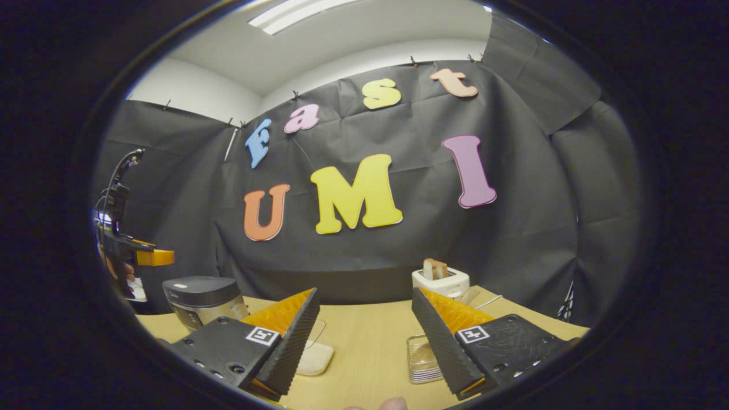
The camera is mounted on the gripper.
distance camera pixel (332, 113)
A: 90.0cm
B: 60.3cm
A

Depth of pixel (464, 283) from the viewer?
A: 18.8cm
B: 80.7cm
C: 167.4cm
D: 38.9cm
D

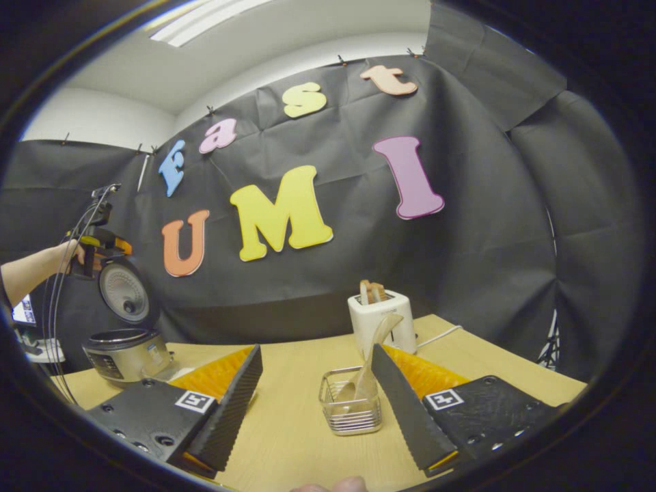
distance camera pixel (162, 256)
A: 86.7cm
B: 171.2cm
A

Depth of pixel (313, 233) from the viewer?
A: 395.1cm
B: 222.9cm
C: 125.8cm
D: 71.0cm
D

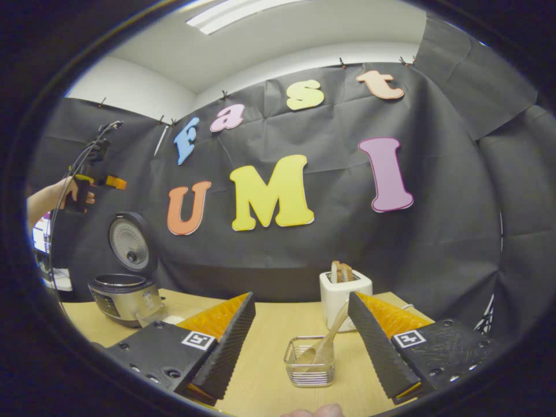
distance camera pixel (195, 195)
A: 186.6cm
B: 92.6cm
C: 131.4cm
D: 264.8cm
B

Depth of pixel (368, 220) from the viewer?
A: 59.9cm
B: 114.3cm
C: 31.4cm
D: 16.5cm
A

